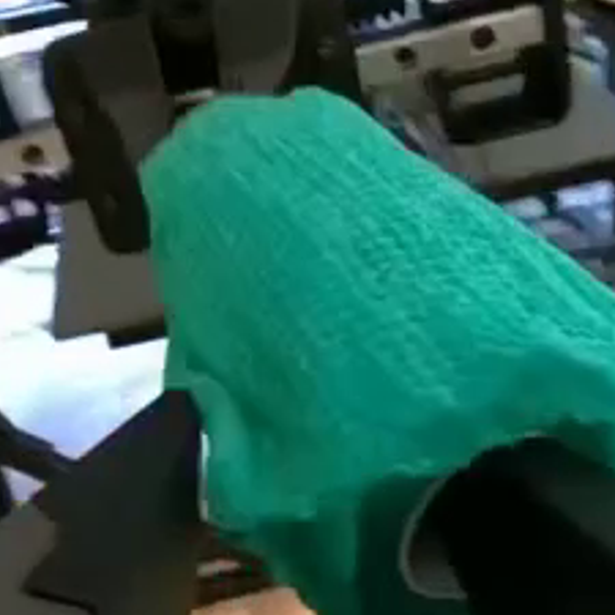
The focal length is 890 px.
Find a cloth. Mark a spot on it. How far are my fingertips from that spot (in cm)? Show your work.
Where the fingertips would meet: at (331, 422), depth ≈ 10.9 cm
Cloth: at (397, 340), depth ≈ 9.2 cm
Forward = object depth − fingertip depth = 9.2 − 10.9 = -1.7 cm
Right of the fingertips ≈ 0.5 cm
Down from the fingertips ≈ -1.1 cm
Straight-line distance = √(forward² + right² + down²) = √((-1.7)² + 0.5² + (-1.1)²) = 2.1 cm
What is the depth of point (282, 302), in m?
0.105
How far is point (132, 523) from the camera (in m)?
0.071
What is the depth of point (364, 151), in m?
0.122
